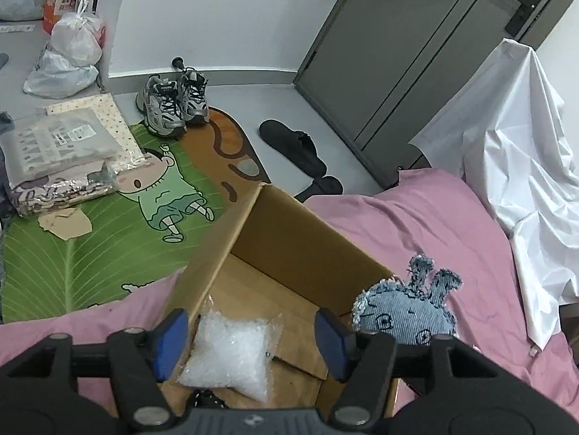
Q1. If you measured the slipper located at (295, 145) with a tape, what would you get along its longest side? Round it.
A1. About 11 inches.

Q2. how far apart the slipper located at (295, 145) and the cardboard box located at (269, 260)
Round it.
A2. I get 36 inches.

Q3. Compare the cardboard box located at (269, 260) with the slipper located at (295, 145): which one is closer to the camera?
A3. It's the cardboard box.

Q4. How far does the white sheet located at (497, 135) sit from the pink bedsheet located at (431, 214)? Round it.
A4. 11 inches or so.

